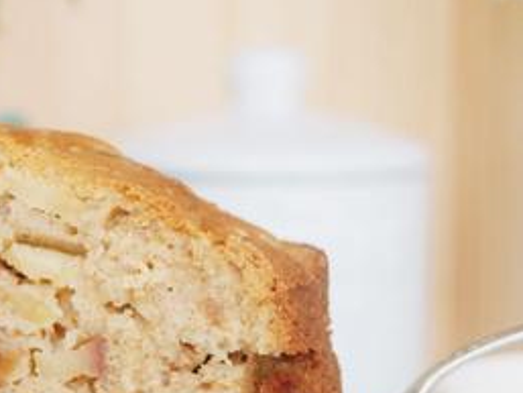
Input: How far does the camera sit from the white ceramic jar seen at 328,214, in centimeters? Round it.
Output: About 110cm
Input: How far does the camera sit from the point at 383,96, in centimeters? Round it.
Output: About 128cm
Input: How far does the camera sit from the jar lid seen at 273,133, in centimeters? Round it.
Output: About 111cm
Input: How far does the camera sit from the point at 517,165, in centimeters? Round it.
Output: About 124cm
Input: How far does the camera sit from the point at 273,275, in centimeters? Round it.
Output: About 77cm
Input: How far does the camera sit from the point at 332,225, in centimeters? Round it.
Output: About 111cm
